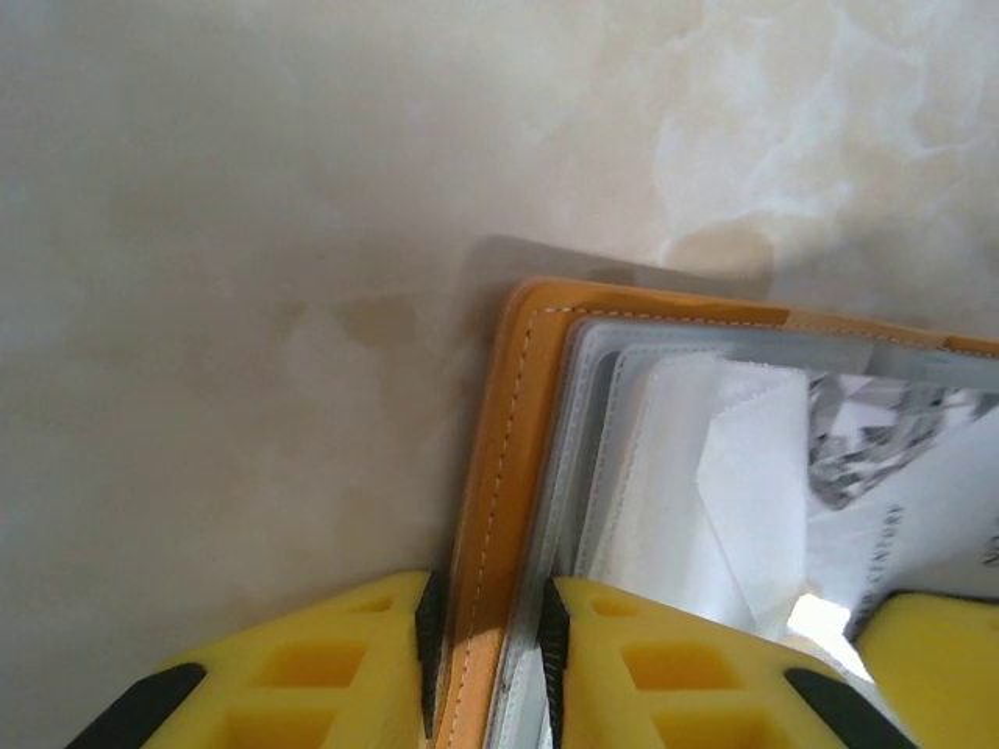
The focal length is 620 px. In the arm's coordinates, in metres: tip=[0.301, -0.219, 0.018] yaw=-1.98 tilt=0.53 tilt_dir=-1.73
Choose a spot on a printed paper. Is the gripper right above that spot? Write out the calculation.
Printed paper: pixel (890, 468)
Where the gripper would land: (494, 603)
Gap right in the image: about 0.086 m
Gap up in the image: about 0.006 m
Image right, in the arm's axes = (cos(yaw), sin(yaw)) = (cos(-1.98), sin(-1.98)) = (-0.398, -0.917)
Image up, in the arm's axes = (-sin(yaw), cos(yaw)) = (0.917, -0.398)
Move = gap right * image right + gap up * image up = 0.086 * (-0.398, -0.917) + 0.006 * (0.917, -0.398) = (-0.029, -0.081) m
New position = tip + move = (0.301, -0.219) + (-0.029, -0.081) = (0.272, -0.300) m
Distance to move = sqrt((-0.029)^2 + (-0.081)^2) = 0.086 m
Lined up (within 0.02 m)? 0.086 >= 0.02, so no
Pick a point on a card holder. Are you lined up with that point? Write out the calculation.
Card holder: pixel (508, 404)
Where the gripper would land: (494, 603)
Gap right in the image: about 0.000 m
Gap up in the image: about 0.033 m
Image right, in the arm's axes = (cos(yaw), sin(yaw)) = (cos(-1.98), sin(-1.98)) = (-0.398, -0.917)
Image up, in the arm's axes = (-sin(yaw), cos(yaw)) = (0.917, -0.398)
Move = gap right * image right + gap up * image up = 0.000 * (-0.398, -0.917) + 0.033 * (0.917, -0.398) = (0.030, -0.013) m
New position = tip + move = (0.301, -0.219) + (0.030, -0.013) = (0.331, -0.232) m
Distance to move = sqrt(0.030^2 + (-0.013)^2) = 0.033 m
Lined up (within 0.02 m)? 0.033 >= 0.02, so no
